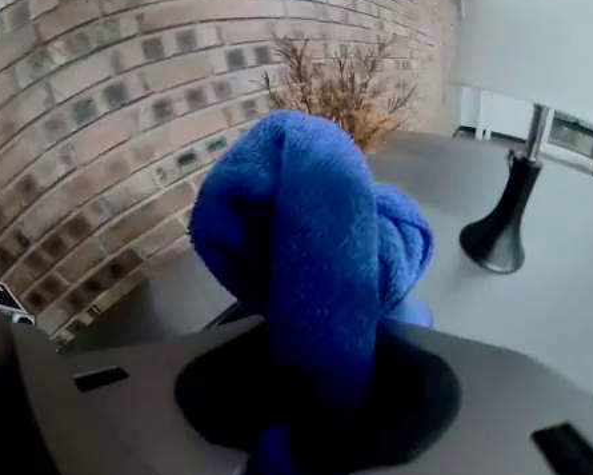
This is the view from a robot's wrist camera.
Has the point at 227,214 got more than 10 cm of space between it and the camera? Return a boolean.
false
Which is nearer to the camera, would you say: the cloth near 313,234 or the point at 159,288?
cloth near 313,234
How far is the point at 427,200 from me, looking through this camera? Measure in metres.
0.317
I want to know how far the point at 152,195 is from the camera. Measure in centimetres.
38.1
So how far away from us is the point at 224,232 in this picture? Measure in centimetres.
7.0
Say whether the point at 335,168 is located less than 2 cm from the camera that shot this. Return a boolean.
false
